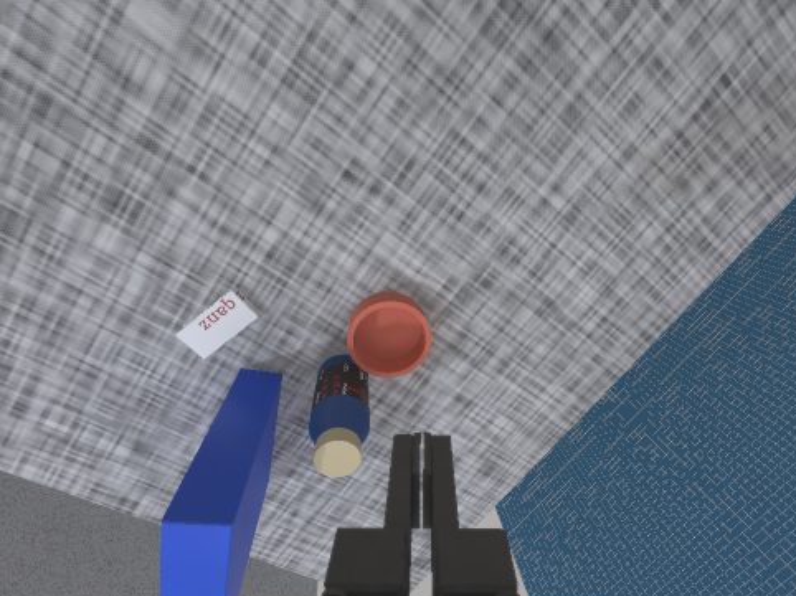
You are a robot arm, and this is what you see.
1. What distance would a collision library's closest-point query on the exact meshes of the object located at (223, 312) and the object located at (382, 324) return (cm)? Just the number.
7
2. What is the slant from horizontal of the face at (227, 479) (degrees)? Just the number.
90
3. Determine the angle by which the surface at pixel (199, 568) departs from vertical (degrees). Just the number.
90
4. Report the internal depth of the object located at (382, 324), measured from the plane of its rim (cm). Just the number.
2
